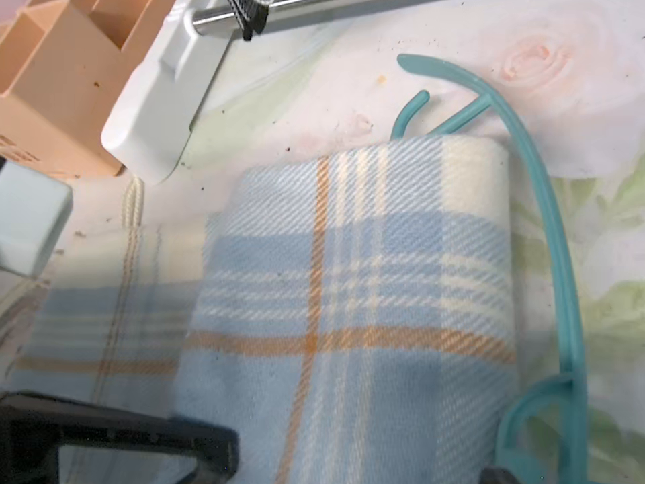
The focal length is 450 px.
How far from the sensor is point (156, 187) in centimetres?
34.0

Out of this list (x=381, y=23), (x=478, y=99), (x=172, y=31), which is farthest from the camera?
(x=172, y=31)

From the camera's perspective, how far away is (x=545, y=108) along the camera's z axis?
0.224 meters

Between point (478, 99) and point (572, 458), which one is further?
point (478, 99)

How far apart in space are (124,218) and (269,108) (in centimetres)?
13.1

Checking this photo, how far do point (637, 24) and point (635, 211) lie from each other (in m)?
0.102

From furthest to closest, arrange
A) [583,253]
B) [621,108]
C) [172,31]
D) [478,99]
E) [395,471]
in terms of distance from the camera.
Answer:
[172,31]
[478,99]
[621,108]
[583,253]
[395,471]

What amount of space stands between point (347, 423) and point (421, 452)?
2.8cm

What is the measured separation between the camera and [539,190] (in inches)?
7.80

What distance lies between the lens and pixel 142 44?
1.201 feet

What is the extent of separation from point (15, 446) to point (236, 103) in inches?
10.41

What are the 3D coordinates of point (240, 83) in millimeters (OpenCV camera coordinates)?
(-63, -116, 354)

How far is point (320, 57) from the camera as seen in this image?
32.4 cm

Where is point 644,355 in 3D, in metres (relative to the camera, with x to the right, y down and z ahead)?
(0.118, 0.038, 0.161)

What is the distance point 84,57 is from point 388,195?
0.263 metres

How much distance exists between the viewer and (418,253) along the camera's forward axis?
0.178 meters

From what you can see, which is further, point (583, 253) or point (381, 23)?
point (381, 23)

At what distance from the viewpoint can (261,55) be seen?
35.8 centimetres

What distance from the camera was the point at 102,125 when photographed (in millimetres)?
346

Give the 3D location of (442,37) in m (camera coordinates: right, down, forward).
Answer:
(0.076, -0.120, 0.279)

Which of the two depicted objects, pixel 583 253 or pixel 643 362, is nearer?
pixel 643 362

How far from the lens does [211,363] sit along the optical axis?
20.3cm

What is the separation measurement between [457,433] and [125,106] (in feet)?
0.941
